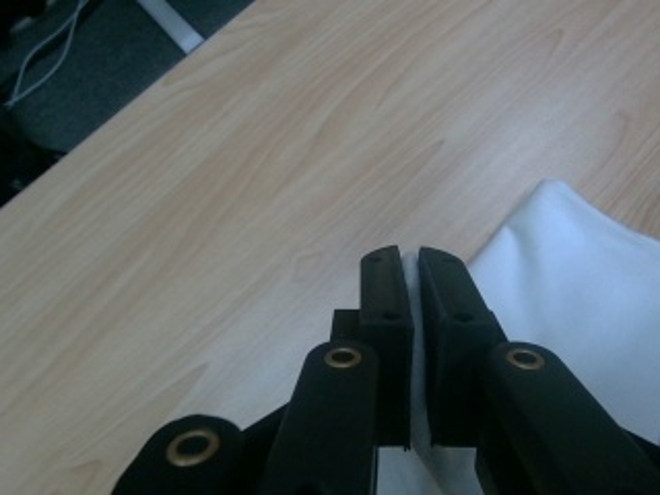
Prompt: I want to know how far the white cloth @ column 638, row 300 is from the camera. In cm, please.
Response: Roughly 18.7 cm from the viewpoint.

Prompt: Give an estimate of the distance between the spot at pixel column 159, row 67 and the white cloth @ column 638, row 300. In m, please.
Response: approx 1.492 m

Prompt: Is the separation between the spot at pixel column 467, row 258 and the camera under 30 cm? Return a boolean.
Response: true

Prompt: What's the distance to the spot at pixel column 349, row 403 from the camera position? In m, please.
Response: Maybe 0.060 m.

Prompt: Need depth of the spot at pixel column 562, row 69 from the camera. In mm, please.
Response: Around 241 mm.

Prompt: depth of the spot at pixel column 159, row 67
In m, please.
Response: That's 1.400 m.

